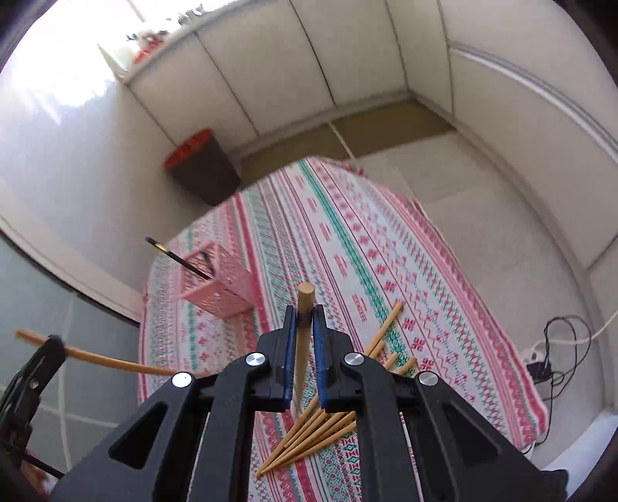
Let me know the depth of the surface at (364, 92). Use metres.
0.946 metres.
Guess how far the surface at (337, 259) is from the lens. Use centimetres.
35.6 centimetres.
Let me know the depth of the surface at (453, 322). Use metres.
0.243 metres.
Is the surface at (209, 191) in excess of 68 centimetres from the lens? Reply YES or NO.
YES.
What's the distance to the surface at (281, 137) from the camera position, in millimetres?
1113 millimetres.
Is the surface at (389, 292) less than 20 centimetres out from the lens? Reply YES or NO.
NO.
